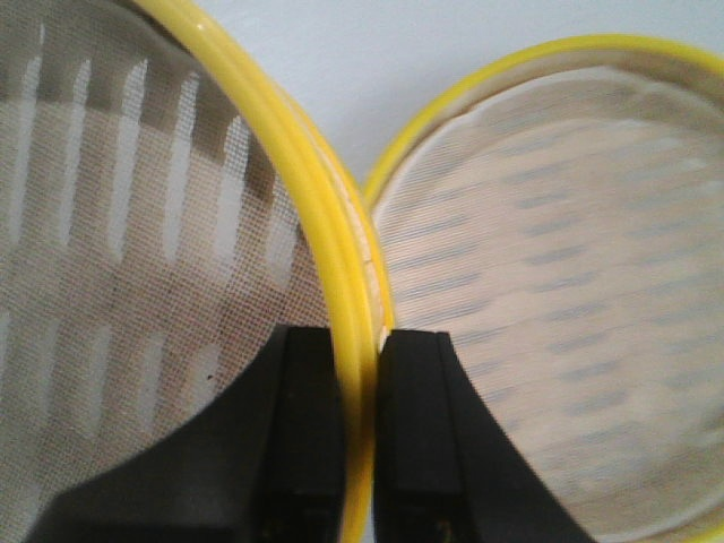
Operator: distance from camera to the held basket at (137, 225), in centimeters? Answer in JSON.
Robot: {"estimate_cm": 15.5}
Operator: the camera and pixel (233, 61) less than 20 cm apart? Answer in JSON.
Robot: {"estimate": true}
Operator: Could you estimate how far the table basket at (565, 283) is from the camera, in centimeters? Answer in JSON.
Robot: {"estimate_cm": 26.0}
